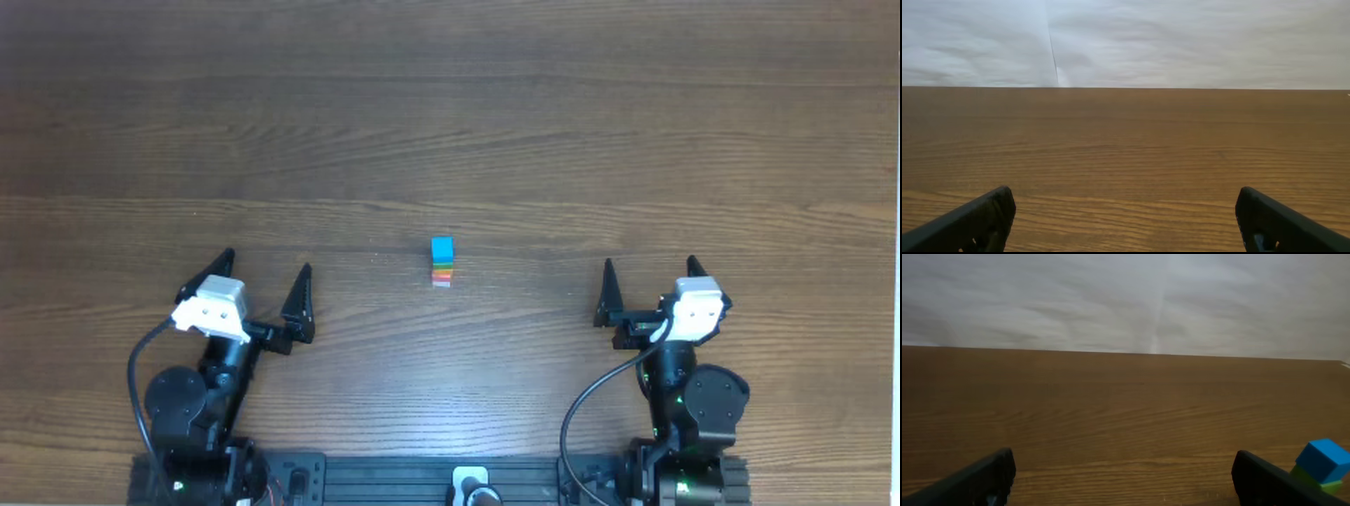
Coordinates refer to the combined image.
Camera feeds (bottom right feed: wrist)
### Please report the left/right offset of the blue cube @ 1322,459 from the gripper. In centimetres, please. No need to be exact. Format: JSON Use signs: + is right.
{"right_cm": 19}

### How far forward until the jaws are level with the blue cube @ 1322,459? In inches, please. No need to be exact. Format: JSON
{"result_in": 4}

